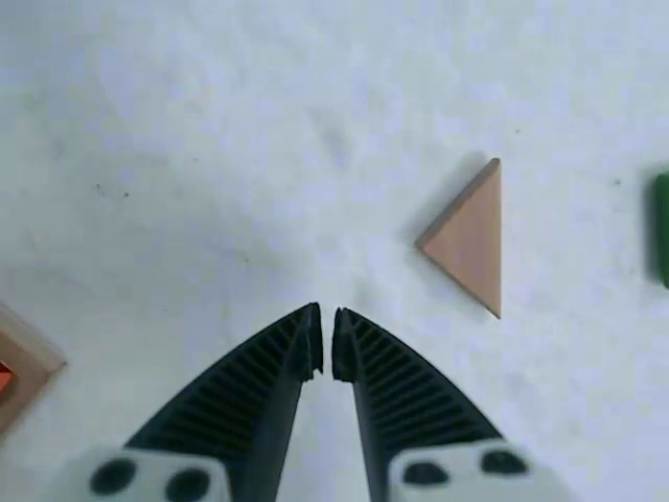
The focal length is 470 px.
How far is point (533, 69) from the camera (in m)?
0.133
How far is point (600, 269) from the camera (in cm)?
14.5
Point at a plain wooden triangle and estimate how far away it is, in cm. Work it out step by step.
Location: (470, 237)
Edge pixels: (418, 237), (501, 237)
Size in pixels = 501 - 418 = 83 px
Actual size ≈ 2.4 cm
Depth = focal length · actual size / size in pixels = 470 · 2.4 / 83 = 13.6 cm
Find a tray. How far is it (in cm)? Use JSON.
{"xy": [22, 362], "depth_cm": 15.7}
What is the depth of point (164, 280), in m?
0.154
